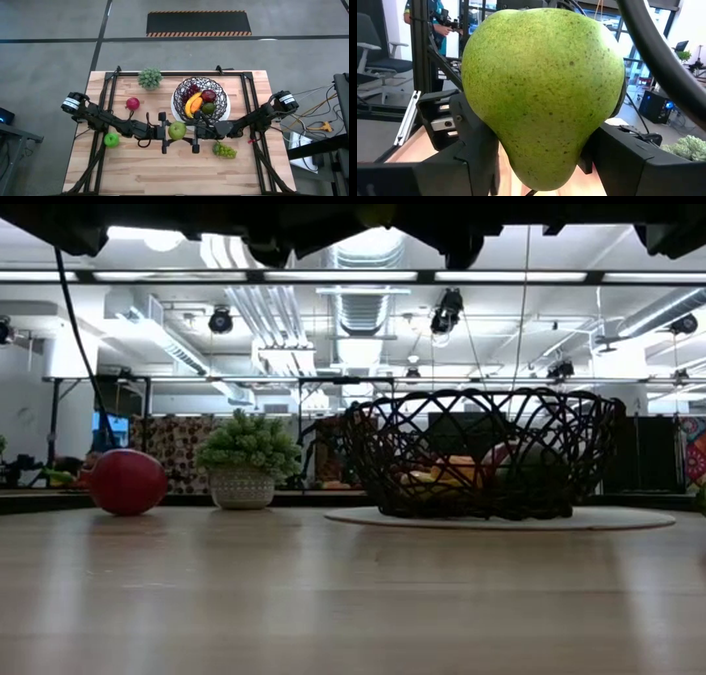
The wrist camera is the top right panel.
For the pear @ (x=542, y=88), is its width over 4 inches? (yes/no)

No.

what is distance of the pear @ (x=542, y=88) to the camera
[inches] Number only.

2.7

